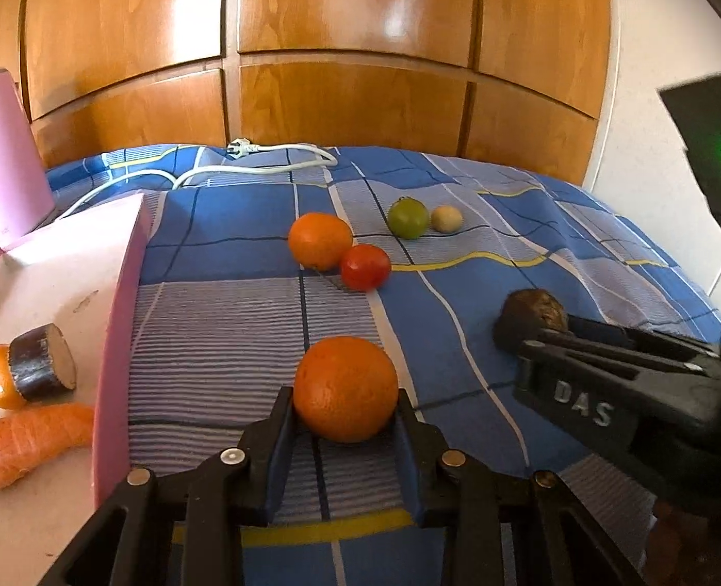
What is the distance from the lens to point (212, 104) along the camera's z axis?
371 millimetres

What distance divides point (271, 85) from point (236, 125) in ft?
0.27

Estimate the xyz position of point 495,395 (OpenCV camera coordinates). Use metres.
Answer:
(0.064, 0.047, 0.133)

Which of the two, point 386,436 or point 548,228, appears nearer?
point 386,436

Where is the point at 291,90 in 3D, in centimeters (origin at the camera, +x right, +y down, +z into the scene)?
(-9.7, -30.2, 39.2)

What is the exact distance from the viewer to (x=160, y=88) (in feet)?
1.07

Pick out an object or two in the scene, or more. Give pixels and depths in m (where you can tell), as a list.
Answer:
- carrot (19, 444)
- white power cord (252, 170)
- red tomato (366, 267): 0.181 m
- pink tray (117, 326): 0.113 m
- blue checked cloth (241, 326): 0.157 m
- small yellow fruit (446, 218): 0.260 m

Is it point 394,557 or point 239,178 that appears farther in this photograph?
point 239,178

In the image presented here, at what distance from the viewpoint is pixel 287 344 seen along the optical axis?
150mm

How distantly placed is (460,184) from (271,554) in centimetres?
40.2

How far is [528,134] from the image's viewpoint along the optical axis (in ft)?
1.68

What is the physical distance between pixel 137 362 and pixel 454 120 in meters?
0.55

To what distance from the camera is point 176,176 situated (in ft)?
1.16

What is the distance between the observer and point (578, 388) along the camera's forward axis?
0.06m

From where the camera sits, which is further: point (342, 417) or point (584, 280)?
point (584, 280)

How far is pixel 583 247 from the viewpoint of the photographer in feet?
0.95

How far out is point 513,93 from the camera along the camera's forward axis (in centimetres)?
45.3

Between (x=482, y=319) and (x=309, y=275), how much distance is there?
0.362 ft
